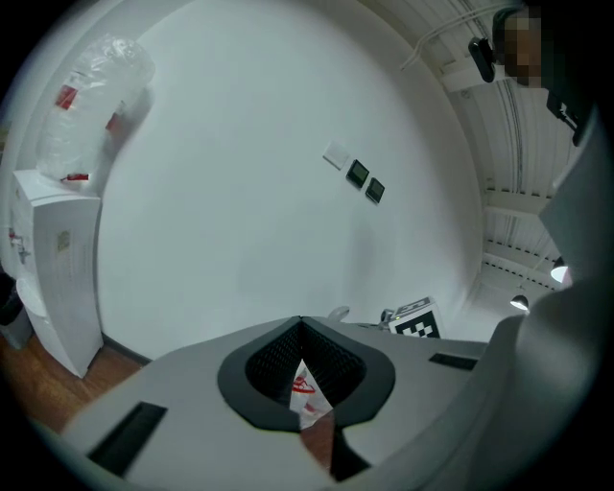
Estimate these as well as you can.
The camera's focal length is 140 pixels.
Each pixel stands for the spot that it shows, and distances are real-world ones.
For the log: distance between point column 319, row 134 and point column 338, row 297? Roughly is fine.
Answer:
approximately 701 mm
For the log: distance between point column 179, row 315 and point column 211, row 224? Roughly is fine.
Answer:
approximately 396 mm
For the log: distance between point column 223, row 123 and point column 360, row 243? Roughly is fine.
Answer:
approximately 696 mm
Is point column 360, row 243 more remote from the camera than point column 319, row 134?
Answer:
yes
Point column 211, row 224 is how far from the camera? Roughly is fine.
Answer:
approximately 410 mm
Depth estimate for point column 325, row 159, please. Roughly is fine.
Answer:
approximately 486 mm
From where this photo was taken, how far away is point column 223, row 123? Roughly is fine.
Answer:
approximately 340 mm
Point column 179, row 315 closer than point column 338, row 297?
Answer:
yes
